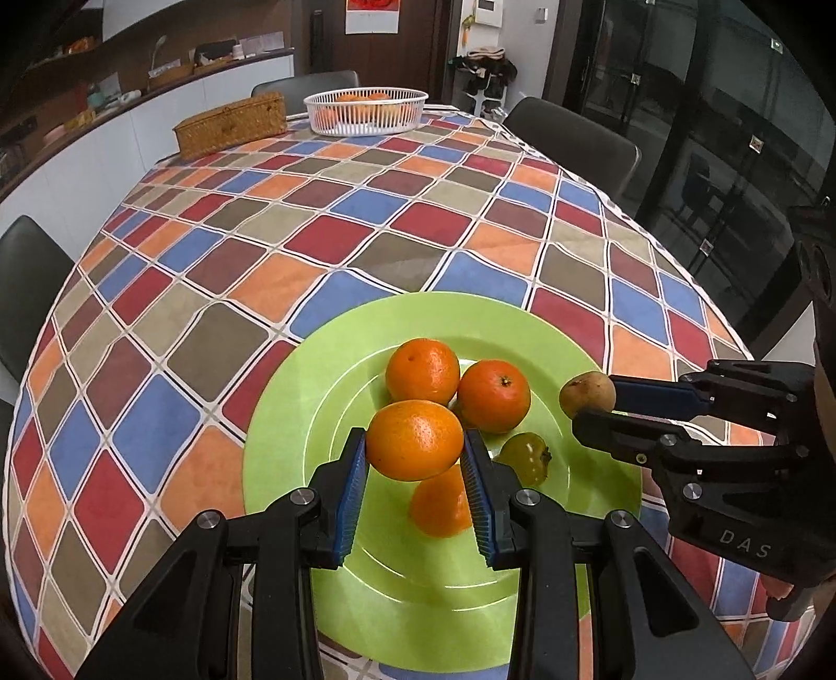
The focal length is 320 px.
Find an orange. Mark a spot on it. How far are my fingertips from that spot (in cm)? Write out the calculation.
Where the fingertips would meet: pixel (414, 439), depth ≈ 13.1 cm
Orange: pixel (413, 440), depth ≈ 10.3 cm
Ahead = object depth - fingertip depth = 10.3 - 13.1 = -2.8 cm
Right of the fingertips ≈ 0.0 cm
Down from the fingertips ≈ -0.7 cm
Total distance = √(ahead² + right² + down²) = √((-2.8)² + 0.0² + (-0.7)²) = 2.9 cm
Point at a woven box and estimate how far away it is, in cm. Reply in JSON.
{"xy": [259, 116], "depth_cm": 48.4}
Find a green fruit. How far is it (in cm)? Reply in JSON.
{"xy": [523, 452], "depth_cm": 14.5}
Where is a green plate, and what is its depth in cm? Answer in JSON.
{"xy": [413, 600], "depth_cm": 11.7}
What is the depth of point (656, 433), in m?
0.10
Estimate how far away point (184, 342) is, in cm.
20.5
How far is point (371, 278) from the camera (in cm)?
25.2
